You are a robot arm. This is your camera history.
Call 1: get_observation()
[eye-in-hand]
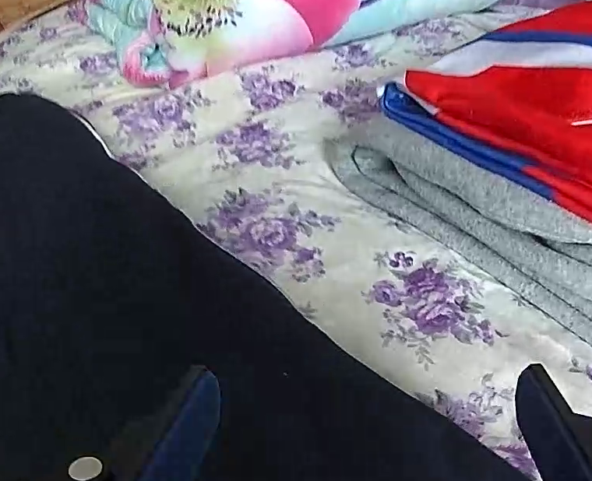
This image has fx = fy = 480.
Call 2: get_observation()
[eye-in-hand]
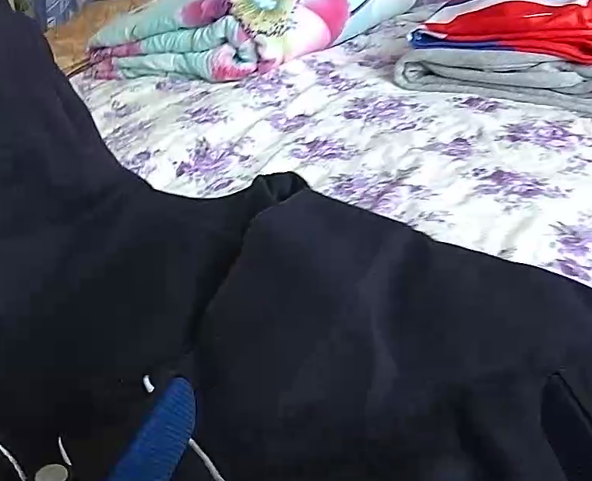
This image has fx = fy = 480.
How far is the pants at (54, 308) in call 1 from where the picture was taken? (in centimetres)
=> 19.1
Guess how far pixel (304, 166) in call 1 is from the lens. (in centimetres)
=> 29.4
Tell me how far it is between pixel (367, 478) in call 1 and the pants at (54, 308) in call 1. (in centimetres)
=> 14.6
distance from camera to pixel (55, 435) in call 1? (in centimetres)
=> 15.2
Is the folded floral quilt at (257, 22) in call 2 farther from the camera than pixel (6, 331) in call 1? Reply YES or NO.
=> YES.
